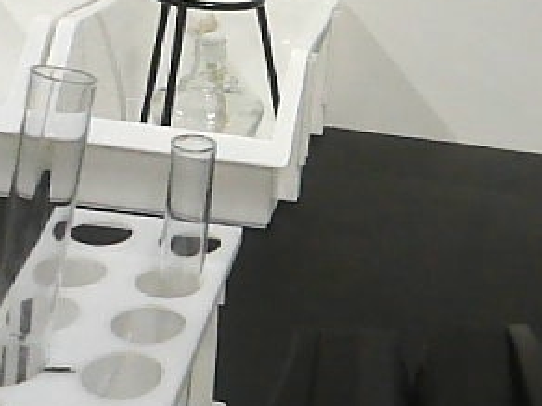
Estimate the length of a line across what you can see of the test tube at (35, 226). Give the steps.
True size ~ 9.3 cm
Endpoints: (0, 384), (71, 69)
Size in the image = sqrt((71 - 0)**2 + (384 - 69)**2) = 323 px
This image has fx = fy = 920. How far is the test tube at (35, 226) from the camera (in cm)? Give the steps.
Distance from the camera = focal length * true size / size in the image = 920 * 9.3 / 323 = 26.5 cm
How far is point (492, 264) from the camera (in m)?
0.587
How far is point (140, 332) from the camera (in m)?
0.298
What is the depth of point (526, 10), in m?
0.752
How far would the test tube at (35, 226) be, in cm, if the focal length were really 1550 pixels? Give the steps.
Distance from the camera = focal length * true size / size in the image = 1550 * 9.3 / 323 = 44.6 cm
